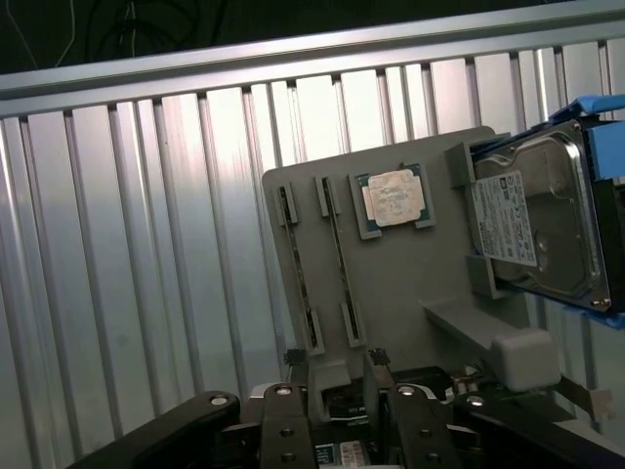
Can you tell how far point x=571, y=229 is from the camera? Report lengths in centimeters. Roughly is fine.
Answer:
About 20 centimeters.
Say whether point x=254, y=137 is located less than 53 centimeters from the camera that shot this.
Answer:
Yes
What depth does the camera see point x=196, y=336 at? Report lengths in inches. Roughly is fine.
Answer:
Its depth is about 14 inches.
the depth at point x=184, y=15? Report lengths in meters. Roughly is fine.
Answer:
It's 1.09 meters away.
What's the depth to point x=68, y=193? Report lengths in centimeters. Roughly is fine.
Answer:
The depth is 34 centimeters.
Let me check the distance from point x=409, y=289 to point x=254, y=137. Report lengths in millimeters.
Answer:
Roughly 191 millimeters in a straight line.
